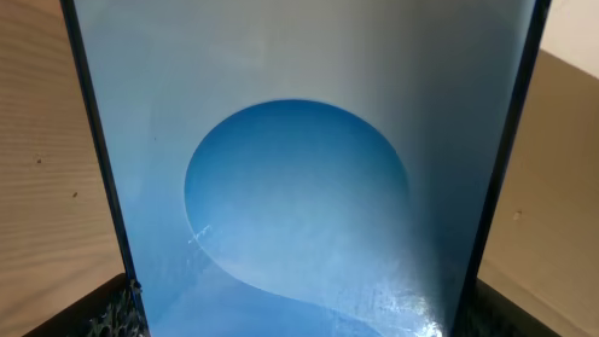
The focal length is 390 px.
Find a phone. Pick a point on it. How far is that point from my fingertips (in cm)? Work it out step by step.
Where the fingertips would meet: pixel (298, 297), depth ~ 9.5 cm
Phone: pixel (306, 69), depth ~ 6.6 cm
Forward = object depth - fingertip depth = 6.6 - 9.5 = -2.9 cm
Right of the fingertips ~ 0.2 cm
Down from the fingertips ~ -4.9 cm
Straight-line distance = sqrt(forward**2 + right**2 + down**2) = sqrt((-2.9)**2 + 0.2**2 + (-4.9)**2) = 5.7 cm
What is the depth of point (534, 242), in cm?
75.9
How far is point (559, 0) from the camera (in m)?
0.598
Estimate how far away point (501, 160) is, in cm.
7.1
